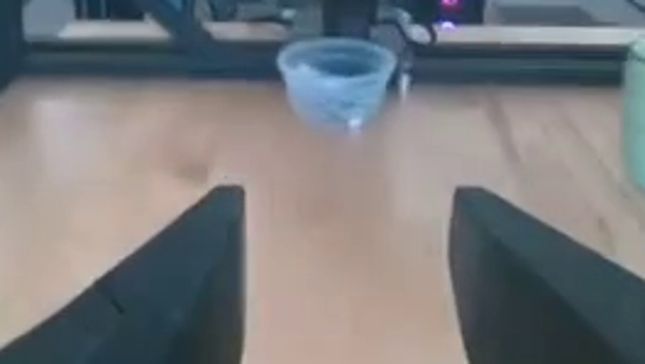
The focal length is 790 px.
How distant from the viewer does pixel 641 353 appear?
0.068m

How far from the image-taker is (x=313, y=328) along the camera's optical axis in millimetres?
477

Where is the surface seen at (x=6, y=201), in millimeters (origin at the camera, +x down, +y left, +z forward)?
(15, 239, 587)

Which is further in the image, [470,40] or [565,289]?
[470,40]

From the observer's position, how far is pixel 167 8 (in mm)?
810

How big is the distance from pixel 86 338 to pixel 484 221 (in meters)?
0.051

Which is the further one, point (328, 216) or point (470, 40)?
point (470, 40)

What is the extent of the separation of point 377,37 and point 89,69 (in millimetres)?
304

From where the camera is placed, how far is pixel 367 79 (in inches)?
27.91

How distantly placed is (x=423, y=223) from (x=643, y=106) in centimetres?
18.8

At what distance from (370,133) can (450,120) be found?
0.276 ft

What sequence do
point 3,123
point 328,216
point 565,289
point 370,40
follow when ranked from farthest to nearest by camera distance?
point 370,40
point 3,123
point 328,216
point 565,289

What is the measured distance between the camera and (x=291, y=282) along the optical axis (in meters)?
0.517

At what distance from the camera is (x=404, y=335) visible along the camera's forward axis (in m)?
0.474

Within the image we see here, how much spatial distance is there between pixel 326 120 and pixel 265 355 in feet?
1.019

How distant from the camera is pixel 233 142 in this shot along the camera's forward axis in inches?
27.23

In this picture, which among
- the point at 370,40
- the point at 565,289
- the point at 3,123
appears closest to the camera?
the point at 565,289

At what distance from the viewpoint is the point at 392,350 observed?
1.520ft

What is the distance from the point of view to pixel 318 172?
0.646 metres

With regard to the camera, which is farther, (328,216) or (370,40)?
(370,40)

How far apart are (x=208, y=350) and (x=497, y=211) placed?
0.039 m

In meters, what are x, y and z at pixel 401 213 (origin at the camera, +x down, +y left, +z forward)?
(0.022, -0.058, 0.597)

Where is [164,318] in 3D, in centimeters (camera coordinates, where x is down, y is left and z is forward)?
(1.2, 1.4, 7.1)
